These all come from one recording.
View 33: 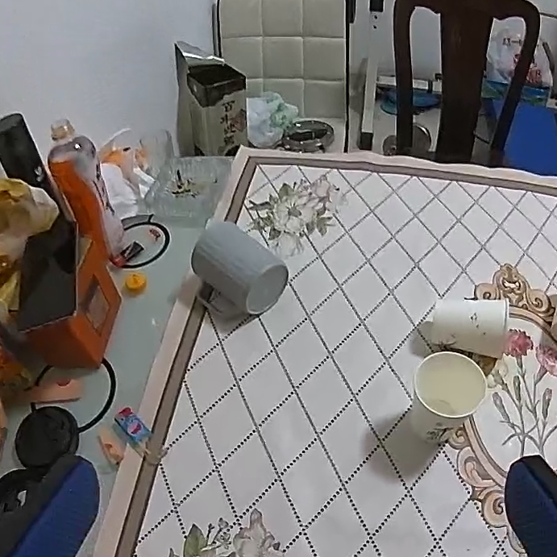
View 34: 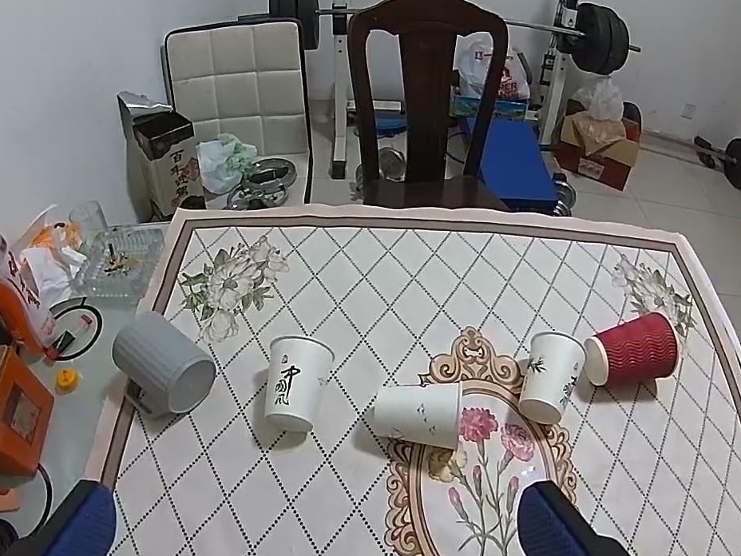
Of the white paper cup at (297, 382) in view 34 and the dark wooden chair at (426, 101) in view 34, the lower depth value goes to the white paper cup.
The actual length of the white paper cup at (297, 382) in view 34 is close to 104 millimetres.
